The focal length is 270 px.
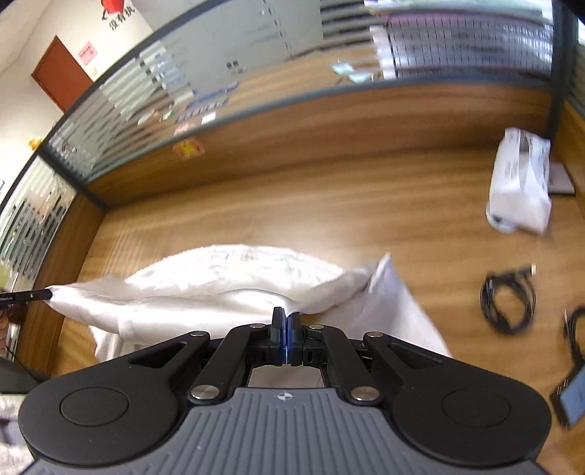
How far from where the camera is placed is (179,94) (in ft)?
1.261

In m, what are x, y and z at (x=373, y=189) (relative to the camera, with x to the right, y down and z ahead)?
(0.129, -0.099, 0.412)

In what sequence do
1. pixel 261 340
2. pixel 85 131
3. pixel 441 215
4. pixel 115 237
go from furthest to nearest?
pixel 115 237 > pixel 85 131 > pixel 441 215 > pixel 261 340

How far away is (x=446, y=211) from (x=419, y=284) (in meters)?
0.122

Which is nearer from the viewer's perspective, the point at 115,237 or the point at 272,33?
the point at 272,33

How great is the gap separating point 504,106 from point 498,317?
0.328m

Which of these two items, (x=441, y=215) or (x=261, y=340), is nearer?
(x=261, y=340)

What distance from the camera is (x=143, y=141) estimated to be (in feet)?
1.589

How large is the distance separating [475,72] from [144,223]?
750 mm

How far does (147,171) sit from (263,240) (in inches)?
14.05

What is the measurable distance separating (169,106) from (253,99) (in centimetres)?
16.1

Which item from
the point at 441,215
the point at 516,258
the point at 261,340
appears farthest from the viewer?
the point at 441,215

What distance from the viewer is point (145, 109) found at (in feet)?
1.345

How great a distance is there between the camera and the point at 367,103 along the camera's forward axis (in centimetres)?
36.1

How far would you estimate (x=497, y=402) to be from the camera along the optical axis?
0.045m

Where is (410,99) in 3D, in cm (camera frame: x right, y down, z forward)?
(17.8, -23.1, 33.8)

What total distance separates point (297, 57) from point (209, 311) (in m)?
0.355

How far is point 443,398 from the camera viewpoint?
0.052m

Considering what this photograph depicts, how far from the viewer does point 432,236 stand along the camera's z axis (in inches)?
13.28

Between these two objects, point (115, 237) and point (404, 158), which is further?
point (115, 237)

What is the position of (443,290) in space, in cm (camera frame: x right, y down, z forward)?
(18.6, 4.8, 29.8)

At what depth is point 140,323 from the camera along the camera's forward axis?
0.160 meters

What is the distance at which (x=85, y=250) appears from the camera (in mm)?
660
